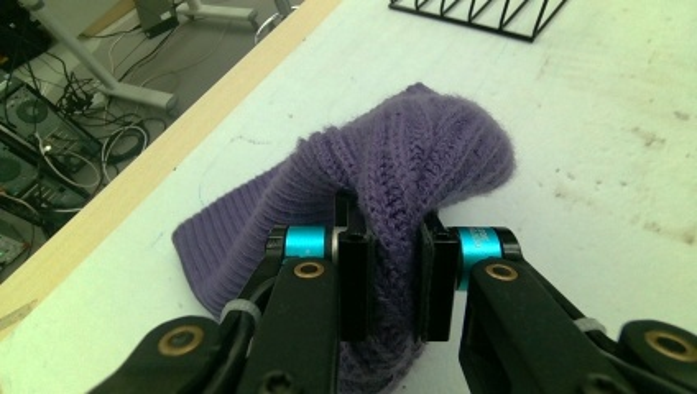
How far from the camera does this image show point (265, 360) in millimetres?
49

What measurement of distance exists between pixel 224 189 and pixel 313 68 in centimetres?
15.6

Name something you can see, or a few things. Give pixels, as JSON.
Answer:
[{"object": "hat", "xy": [387, 189]}]

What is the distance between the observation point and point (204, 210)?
0.276 metres

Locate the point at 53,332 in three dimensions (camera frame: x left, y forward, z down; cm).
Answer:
(22.2, 26.6, 10.4)

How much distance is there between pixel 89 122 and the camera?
5.078ft

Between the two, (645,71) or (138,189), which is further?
(138,189)

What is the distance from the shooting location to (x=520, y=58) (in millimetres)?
309

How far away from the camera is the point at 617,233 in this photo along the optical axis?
0.698 ft

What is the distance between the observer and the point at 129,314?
261 mm

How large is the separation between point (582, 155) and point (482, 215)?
0.085 m

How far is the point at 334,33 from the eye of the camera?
390 mm

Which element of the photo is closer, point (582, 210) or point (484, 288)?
point (484, 288)

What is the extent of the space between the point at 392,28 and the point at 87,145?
1.475 metres

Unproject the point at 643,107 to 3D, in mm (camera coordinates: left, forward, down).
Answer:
(-215, 256, -64)

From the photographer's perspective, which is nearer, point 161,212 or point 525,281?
point 525,281

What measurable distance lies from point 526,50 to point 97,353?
418mm

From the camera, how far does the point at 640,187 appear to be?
224 mm
